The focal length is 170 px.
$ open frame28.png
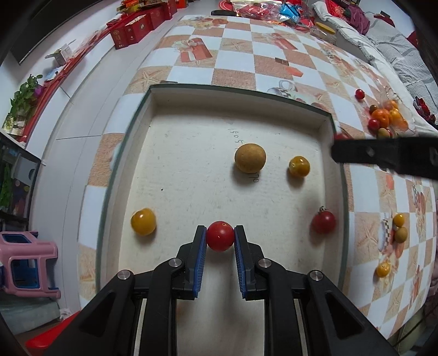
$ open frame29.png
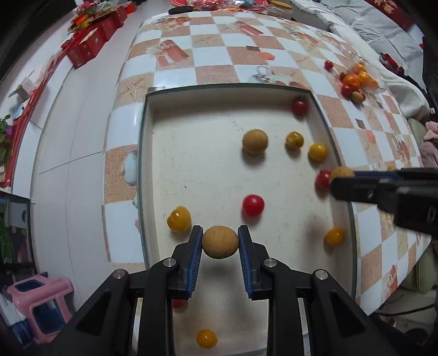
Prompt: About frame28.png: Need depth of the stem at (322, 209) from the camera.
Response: About 14.1 centimetres.

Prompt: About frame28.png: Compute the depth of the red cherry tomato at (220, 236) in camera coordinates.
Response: About 11.0 centimetres.

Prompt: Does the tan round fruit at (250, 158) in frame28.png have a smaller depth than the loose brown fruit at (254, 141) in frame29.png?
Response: Yes.

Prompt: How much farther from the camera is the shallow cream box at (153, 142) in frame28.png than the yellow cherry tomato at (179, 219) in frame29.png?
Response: 2.3 centimetres.

